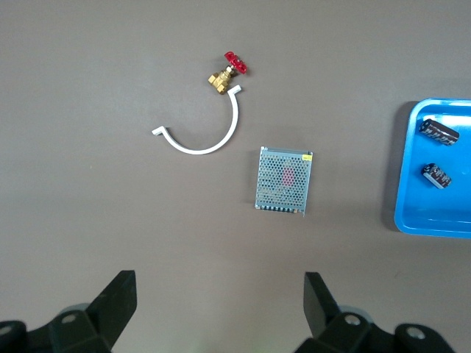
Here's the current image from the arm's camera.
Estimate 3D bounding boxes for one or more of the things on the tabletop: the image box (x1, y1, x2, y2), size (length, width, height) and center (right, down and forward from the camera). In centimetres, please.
brass valve: [208, 51, 247, 94], [7.0, 4.7, 4.4], [-1.6, -19.6, 54.9] cm

